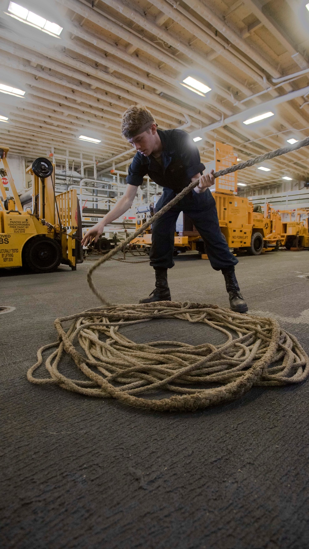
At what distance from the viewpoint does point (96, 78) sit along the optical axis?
19.8 ft

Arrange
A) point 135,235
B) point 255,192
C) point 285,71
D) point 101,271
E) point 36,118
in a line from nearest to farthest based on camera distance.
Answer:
point 135,235
point 101,271
point 285,71
point 36,118
point 255,192

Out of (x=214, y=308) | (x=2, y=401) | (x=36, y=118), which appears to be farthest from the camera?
(x=36, y=118)

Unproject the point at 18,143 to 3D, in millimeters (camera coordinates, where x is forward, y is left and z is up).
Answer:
(9492, 5024, 4830)

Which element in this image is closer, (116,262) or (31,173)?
(31,173)

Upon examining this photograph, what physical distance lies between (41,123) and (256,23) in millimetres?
6260

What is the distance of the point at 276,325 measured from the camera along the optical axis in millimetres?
1297

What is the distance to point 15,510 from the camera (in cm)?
49

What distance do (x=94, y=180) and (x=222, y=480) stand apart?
9606mm

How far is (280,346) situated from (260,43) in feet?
21.1

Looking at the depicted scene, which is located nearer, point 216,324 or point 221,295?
point 216,324

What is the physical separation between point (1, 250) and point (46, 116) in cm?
568

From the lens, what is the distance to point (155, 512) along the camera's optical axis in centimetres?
48

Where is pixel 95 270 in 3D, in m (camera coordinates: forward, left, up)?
(4.44, 1.01, 0.07)

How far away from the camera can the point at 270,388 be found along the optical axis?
0.91 meters

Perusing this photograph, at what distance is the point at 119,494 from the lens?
20.5 inches

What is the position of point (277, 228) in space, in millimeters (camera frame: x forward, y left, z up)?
(9625, -4597, 1740)

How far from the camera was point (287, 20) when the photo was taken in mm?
4527

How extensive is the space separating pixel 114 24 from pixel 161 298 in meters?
4.98

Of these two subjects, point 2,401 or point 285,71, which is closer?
point 2,401

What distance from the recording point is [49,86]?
240 inches

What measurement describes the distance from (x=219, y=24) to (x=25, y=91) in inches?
180

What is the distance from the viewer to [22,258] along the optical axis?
4.10 m
